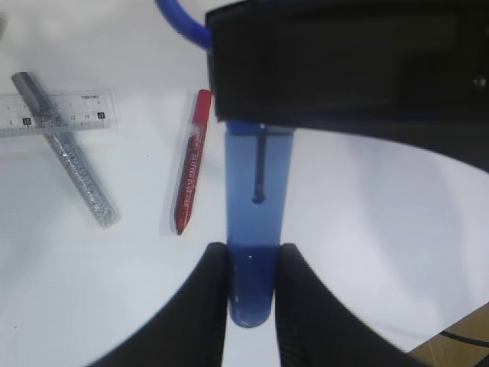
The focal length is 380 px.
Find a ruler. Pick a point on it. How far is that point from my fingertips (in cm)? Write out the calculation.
Where the fingertips would meet: at (252, 270), depth ≈ 12.0 cm
Ruler: at (80, 110), depth ≈ 28.7 cm
Ahead = object depth − fingertip depth = 28.7 − 12.0 = 16.7 cm
Right of the fingertips ≈ -12.7 cm
Down from the fingertips ≈ -7.8 cm
Straight-line distance = √(ahead² + right² + down²) = √(16.7² + (-12.7)² + (-7.8)²) = 22.4 cm
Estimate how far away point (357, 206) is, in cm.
39.4
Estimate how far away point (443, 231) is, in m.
0.437
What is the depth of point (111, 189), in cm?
29.9
